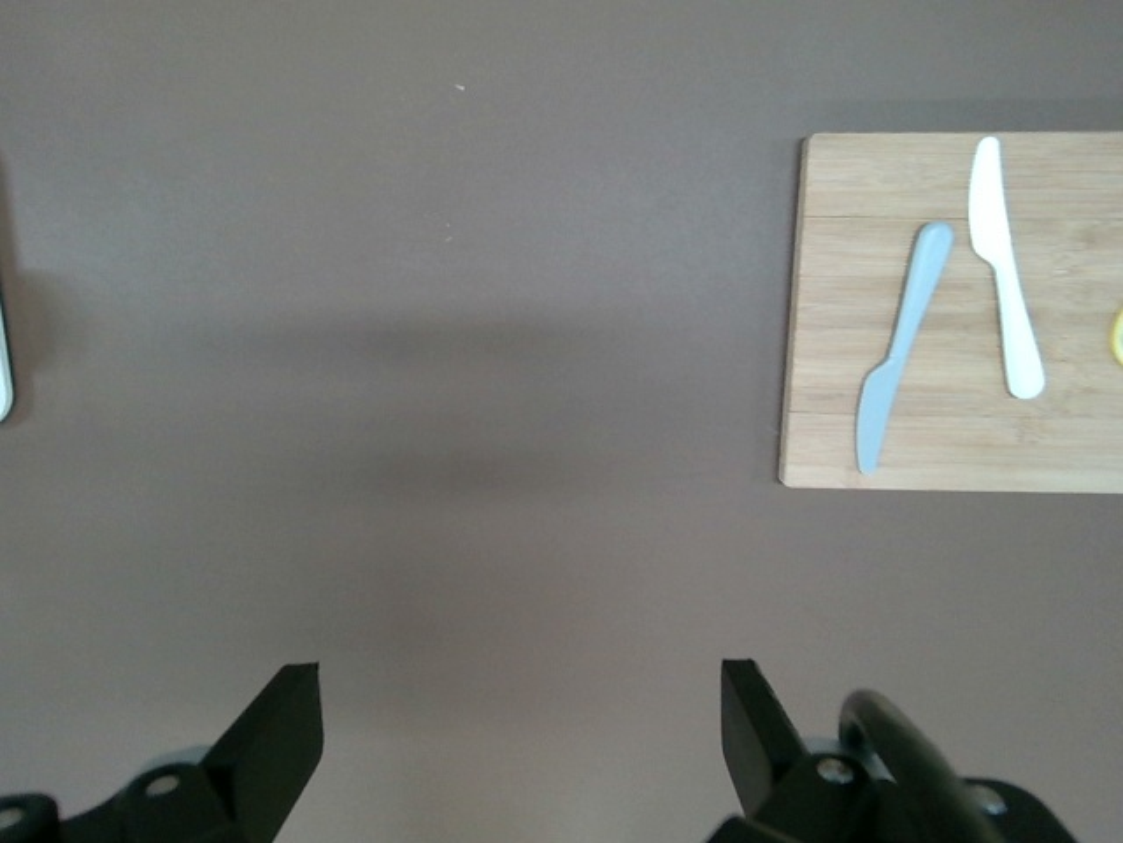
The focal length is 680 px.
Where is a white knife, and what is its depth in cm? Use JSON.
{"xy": [988, 220], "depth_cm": 44.0}
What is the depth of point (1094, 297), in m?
0.449
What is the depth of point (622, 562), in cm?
51.5
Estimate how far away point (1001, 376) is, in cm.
46.2
